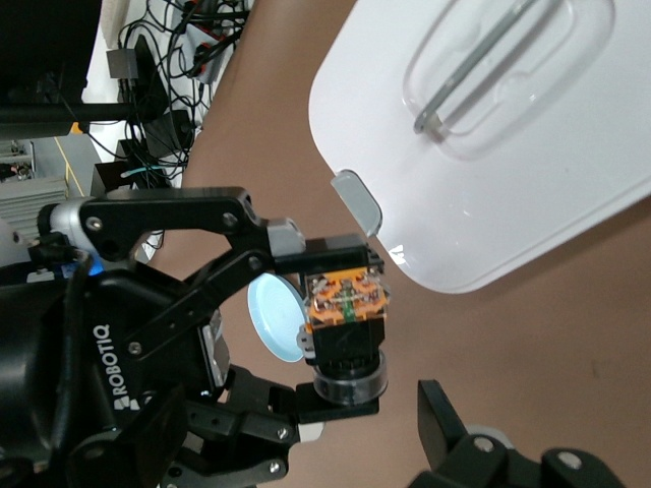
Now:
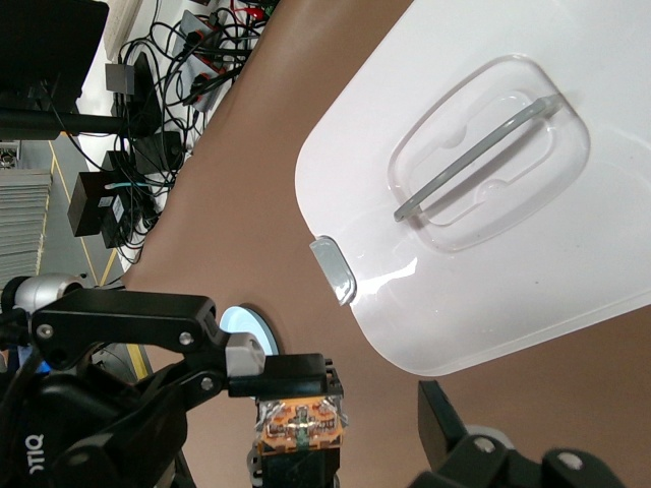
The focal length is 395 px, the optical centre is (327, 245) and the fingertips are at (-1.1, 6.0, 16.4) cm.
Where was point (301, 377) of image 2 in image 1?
[343, 251]
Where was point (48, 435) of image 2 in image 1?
[113, 324]
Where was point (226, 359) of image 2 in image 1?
[269, 239]
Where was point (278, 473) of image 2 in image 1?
[328, 344]
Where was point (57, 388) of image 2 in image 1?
[114, 281]
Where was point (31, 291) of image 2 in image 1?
[64, 214]
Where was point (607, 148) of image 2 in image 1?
[633, 13]
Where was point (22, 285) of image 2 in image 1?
[54, 210]
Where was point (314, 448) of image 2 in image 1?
[361, 319]
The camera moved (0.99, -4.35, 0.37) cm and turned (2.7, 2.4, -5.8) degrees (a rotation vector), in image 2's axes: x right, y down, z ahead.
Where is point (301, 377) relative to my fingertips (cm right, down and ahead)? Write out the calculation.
Same point in image 1: (343, 251)
Lens distortion: small
Corrected for the turn = (343, 251) rotated by (-2.7, -2.4, 5.8) degrees = (325, 270)
Disparity in y = 270 - 377 = -107 px
Pixels from centre = 270 - 245 = 25 px
Depth = (focal length × move down - pixels from centre × move ahead) / disparity = (395 × (-4.35) - 25 × 0.37) / (-107) = (-1718.25 - 9.25) / (-107) = -1727.5 / (-107) = 16.1 cm
Right of the camera = (x - centre x) × depth / focal length = (301 - 327) × 16.1 / 395 = -1.1 cm
Down from the camera = (y - centre y) × depth / focal length = (377 - 245) × 16.1 / 395 = 5.4 cm
From the fingertips = (right, down, depth) - fingertips = (-1.1, 5.4, 16.1) - (-1.1, 6.0, 16.4) = (0.0, -0.6, -0.3) cm
Is that point where the fingertips would close? yes
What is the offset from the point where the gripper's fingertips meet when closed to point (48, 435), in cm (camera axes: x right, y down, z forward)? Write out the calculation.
Same point in image 1: (113, 324)
Lens distortion: small
Corrected for the turn = (113, 324) rotated by (-2.7, -2.4, 5.8) degrees = (81, 322)
Disparity in y = 322 - 435 = -113 px
Pixels from centre = 322 - 245 = 77 px
Depth = (focal length × move down - pixels from centre × move ahead) / disparity = (395 × (-4.35) - 77 × 0.37) / (-113) = (-1718.25 - 28.49) / (-113) = -1746.74 / (-113) = 15.5 cm
Right of the camera ≈ -11.1 cm
Down from the camera ≈ 7.6 cm
From the fingertips = (right, down, depth) - fingertips = (-11.1, 7.6, 15.5) - (-1.1, 6.0, 16.4) = (-10.0, 1.6, -0.9) cm
Is that point where the fingertips would close? no
